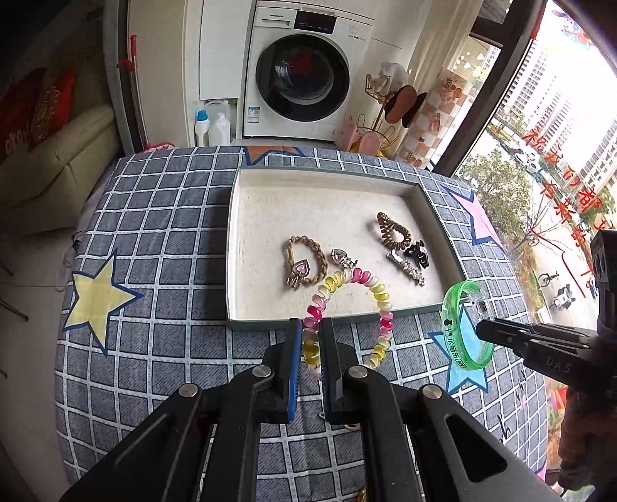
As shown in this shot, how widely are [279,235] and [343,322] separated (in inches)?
5.05

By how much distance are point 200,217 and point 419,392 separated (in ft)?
0.99

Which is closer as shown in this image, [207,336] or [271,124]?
[207,336]

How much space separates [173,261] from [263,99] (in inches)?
47.98

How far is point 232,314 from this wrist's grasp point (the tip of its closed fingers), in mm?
100

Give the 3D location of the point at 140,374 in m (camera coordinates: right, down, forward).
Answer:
(-0.170, 0.110, 0.173)

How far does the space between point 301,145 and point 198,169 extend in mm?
1189

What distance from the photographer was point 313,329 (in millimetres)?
127

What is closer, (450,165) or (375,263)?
(375,263)

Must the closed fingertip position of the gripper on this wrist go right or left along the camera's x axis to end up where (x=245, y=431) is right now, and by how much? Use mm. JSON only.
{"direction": "left", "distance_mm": 17}

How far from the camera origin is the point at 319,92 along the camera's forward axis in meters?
0.96

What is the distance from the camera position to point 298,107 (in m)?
1.06

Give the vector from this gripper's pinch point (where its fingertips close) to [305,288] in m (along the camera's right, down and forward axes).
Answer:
(-0.006, -0.009, 0.127)

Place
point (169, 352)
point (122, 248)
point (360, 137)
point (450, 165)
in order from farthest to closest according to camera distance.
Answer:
1. point (360, 137)
2. point (450, 165)
3. point (122, 248)
4. point (169, 352)

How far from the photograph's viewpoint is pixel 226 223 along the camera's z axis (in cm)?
28.5

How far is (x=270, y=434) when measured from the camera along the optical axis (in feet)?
0.58

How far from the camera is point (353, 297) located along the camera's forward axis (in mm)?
263

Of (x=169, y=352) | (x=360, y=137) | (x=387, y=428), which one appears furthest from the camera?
(x=360, y=137)

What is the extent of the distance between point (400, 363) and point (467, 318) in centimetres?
13.9

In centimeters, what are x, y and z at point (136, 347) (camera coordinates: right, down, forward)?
(-17.9, 8.6, 18.5)

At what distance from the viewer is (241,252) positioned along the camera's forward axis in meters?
0.27

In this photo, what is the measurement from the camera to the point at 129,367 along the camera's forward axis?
17.3 cm

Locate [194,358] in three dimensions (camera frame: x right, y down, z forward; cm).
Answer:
(-11.3, 9.1, 19.8)

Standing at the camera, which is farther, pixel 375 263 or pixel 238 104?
pixel 238 104

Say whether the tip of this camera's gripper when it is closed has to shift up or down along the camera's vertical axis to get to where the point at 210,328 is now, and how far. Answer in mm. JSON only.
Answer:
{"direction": "down", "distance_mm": 29}

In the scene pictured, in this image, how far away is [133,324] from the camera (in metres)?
0.20
